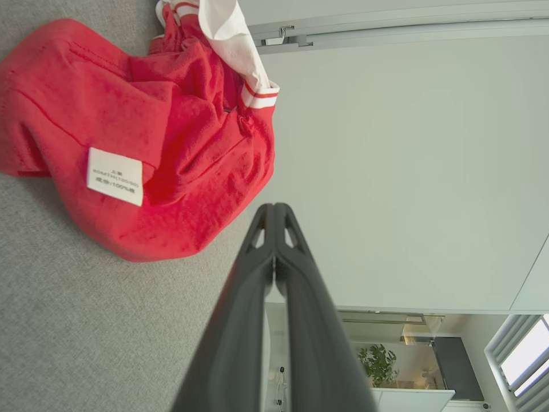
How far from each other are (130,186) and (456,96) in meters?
0.752

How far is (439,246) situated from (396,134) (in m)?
0.416

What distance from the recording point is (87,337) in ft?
0.503

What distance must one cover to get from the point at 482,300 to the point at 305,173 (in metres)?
0.801

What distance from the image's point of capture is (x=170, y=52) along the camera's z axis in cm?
17.2

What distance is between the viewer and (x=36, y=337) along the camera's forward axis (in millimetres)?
127

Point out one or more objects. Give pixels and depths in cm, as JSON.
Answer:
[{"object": "garment", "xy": [149, 149], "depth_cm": 14.2}]

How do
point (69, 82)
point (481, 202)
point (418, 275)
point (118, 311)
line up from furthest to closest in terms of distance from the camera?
point (418, 275), point (481, 202), point (118, 311), point (69, 82)

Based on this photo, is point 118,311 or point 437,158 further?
point 437,158

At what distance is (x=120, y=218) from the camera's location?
0.437 ft

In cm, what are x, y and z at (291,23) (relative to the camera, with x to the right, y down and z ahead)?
(3.8, -39.6, 58.8)

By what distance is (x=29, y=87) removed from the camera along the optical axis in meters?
0.095

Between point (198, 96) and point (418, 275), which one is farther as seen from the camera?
point (418, 275)

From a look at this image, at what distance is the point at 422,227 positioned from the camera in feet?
2.811

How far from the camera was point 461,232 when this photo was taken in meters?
0.854

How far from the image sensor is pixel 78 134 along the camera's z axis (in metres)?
0.116

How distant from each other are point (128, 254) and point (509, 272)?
114.5 centimetres

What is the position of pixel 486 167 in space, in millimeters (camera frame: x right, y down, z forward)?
(552, -99, 733)
